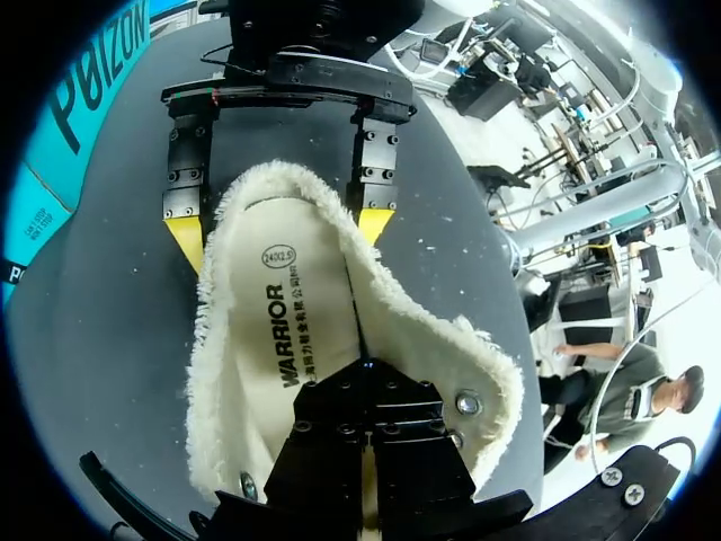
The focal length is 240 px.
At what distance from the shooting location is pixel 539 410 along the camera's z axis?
0.221 meters

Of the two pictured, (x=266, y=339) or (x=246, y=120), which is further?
(x=246, y=120)

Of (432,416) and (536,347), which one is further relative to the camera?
(536,347)

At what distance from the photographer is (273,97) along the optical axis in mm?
88

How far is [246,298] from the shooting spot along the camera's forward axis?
0.323ft

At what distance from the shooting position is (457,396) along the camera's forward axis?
0.222 feet

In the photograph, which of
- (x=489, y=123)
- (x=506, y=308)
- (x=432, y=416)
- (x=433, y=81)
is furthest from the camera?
(x=489, y=123)

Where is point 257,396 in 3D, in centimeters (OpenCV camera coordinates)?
(-5.2, 5.6, 9.4)

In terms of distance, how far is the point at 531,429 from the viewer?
0.209m

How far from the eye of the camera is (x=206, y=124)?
74 mm

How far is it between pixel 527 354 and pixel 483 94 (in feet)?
6.573

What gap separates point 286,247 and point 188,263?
0.070 meters

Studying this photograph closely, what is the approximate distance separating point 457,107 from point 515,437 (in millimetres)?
2180

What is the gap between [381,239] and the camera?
169 millimetres

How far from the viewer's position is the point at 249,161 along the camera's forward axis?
14.1 centimetres

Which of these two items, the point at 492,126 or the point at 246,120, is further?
the point at 492,126

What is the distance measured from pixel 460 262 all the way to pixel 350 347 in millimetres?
131

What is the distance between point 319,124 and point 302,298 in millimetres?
153

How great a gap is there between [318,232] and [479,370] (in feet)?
0.294

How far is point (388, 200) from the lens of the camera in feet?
0.415

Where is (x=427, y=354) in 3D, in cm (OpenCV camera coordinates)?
(2.1, 2.7, 7.7)

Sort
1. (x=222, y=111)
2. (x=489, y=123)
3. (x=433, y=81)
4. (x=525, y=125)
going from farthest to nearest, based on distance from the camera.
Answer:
1. (x=525, y=125)
2. (x=489, y=123)
3. (x=433, y=81)
4. (x=222, y=111)

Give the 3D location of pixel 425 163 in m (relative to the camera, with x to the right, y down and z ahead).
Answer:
(0.057, -0.110, 0.209)
